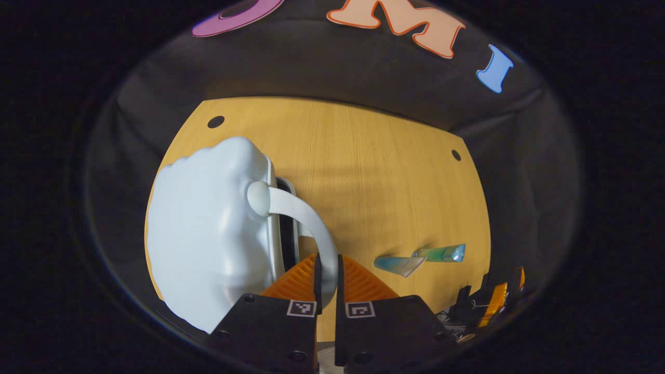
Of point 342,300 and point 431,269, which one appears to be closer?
point 342,300

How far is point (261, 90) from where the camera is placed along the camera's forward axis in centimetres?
40.5

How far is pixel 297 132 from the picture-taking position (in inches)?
15.78

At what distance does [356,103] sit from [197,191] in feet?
1.716

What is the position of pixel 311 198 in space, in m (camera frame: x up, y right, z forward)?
(-0.020, -0.042, 0.344)

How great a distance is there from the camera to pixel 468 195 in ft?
1.481

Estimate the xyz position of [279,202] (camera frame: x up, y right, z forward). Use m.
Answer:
(-0.012, -0.046, 0.140)

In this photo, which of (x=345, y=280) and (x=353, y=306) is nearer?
(x=353, y=306)

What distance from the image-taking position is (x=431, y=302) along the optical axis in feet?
0.915

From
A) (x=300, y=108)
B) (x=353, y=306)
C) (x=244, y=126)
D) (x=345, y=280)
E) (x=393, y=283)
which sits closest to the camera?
(x=353, y=306)

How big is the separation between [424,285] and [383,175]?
1.119 ft

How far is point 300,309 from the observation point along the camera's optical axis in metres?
0.060

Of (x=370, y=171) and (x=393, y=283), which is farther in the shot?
(x=370, y=171)

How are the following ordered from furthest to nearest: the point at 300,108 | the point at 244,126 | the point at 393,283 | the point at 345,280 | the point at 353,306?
1. the point at 300,108
2. the point at 244,126
3. the point at 393,283
4. the point at 345,280
5. the point at 353,306

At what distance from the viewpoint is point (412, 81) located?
1.120ft

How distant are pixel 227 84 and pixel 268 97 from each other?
0.526ft

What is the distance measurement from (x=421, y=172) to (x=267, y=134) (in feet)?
1.438

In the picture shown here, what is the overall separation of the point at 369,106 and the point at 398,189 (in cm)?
33.2

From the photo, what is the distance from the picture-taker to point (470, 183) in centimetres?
48.1

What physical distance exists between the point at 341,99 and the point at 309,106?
0.350 ft

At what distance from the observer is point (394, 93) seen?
40.8 centimetres

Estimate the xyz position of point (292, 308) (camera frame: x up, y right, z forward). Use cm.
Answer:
(-6.6, -2.0, 6.1)

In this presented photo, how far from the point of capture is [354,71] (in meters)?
0.338
